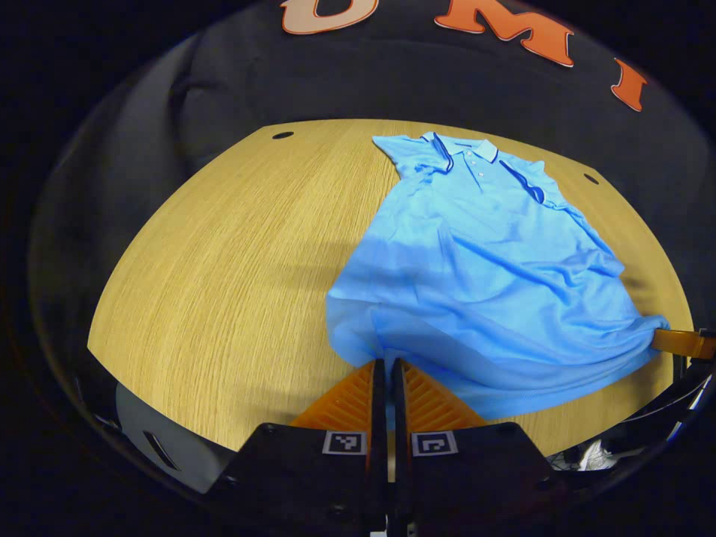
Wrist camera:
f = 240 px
Find the depth of the spot at pixel <409, 371>. Answer in cm. Leave out the unit.
=> 12.8
The spot at pixel <345, 141> to the spot at pixel <391, 183>, how far? Answer in cm. Leave out the unit.
=> 22.0
If you stretched a string from the spot at pixel <372, 141> straight to the spot at pixel <409, 371>, how long would it be? Answer in cm. Leave out the unit.
=> 48.1
